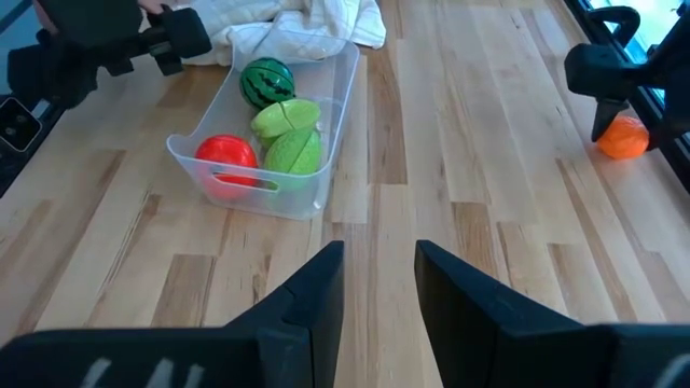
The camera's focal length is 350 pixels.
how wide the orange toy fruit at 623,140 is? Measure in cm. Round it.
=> 5
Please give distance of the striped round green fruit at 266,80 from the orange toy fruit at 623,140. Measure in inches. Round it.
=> 16
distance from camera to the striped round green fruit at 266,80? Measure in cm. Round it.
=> 38
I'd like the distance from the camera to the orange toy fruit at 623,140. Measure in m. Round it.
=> 0.39
